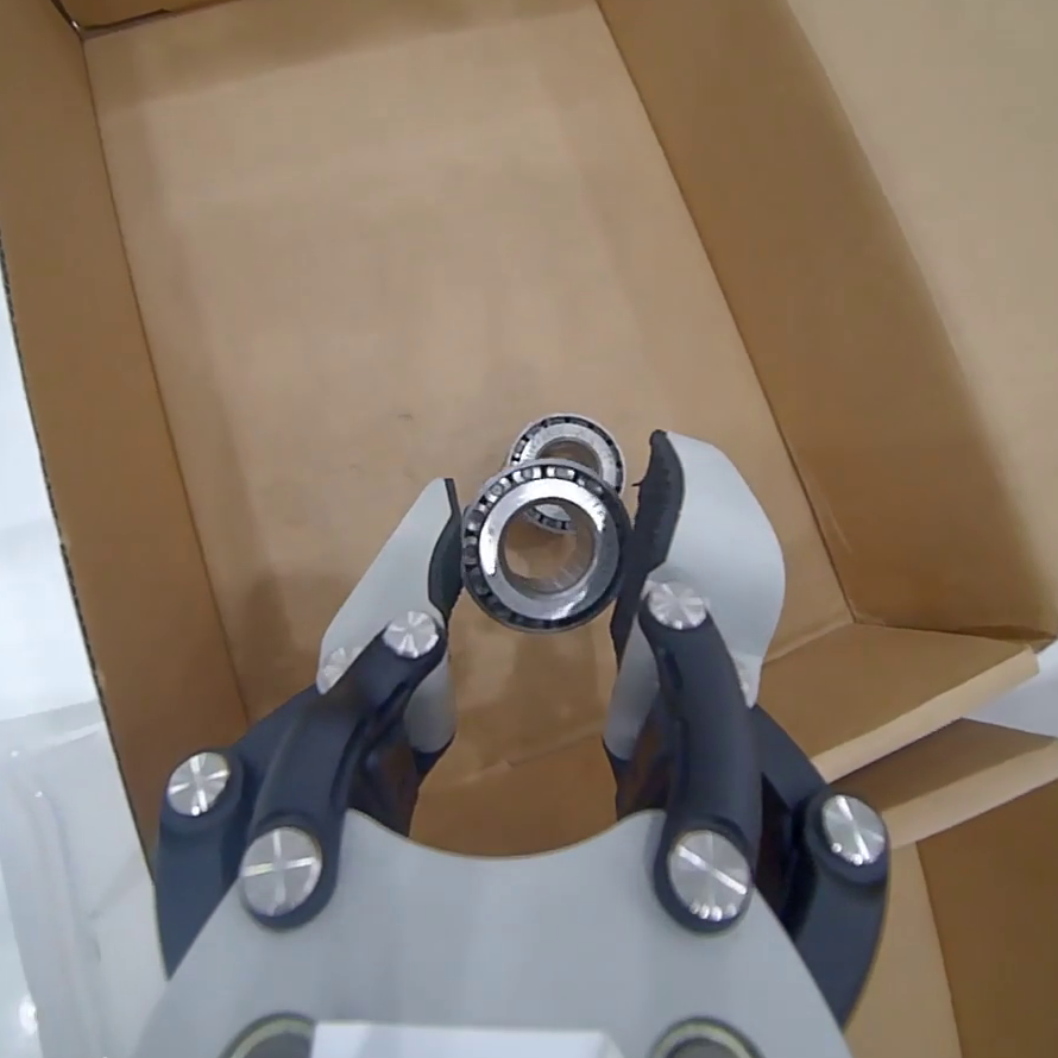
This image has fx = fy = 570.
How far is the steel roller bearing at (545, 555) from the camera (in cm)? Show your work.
Physical size ≈ 3.7 cm
Edges: (545, 459), (545, 631)
Apparent size = 631 - 459 = 172 px
Depth = focal length × physical size / apparent size = 570 × 3.7 / 172 = 12.3 cm
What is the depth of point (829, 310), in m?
0.166
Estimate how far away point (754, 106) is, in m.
0.170
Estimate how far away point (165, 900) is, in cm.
6.1
